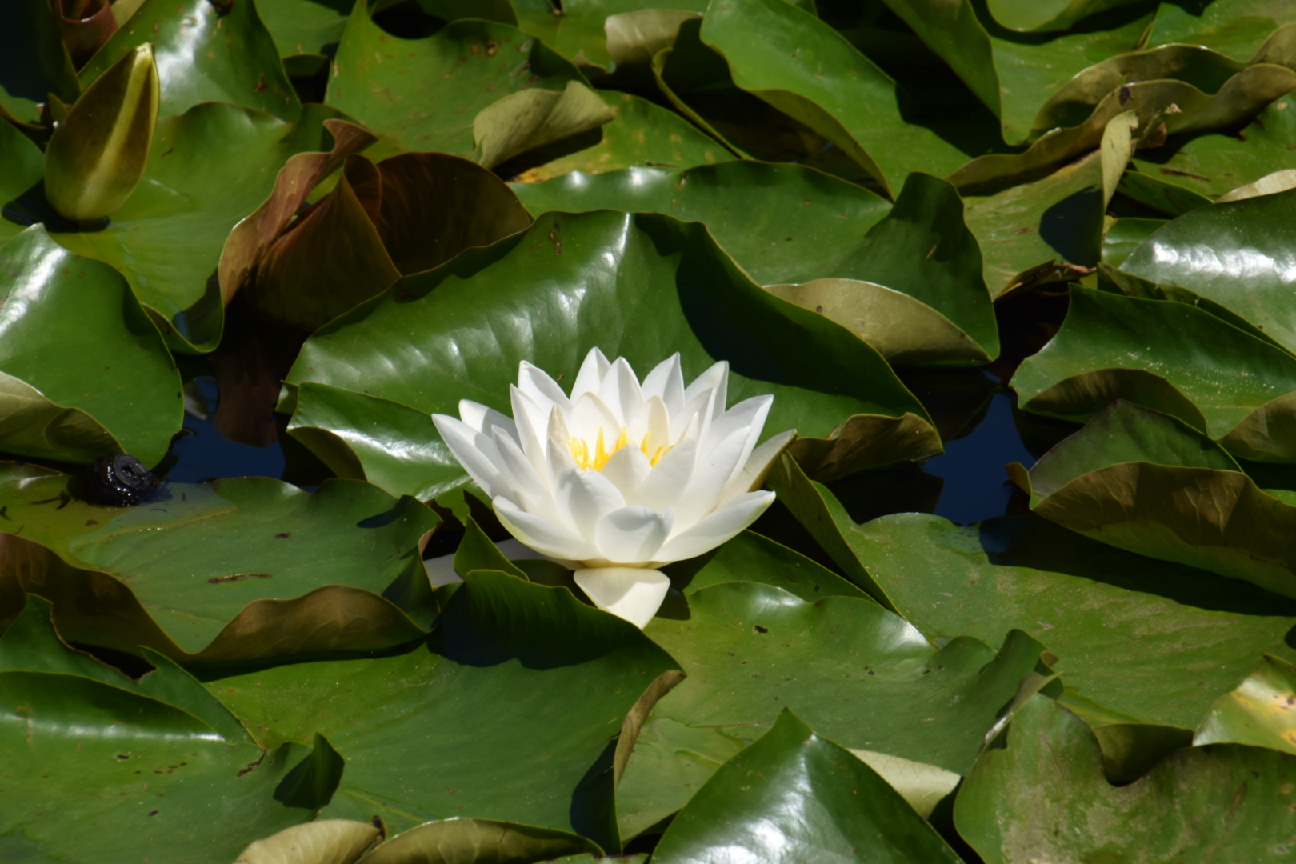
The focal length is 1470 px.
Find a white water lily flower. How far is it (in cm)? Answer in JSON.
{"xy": [620, 470], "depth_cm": 47.6}
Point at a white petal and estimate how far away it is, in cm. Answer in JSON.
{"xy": [716, 527], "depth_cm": 48.4}
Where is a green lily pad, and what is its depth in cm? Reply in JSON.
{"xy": [629, 320], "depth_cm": 57.6}
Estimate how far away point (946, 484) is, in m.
0.56
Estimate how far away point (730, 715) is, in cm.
45.7
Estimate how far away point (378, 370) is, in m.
0.55
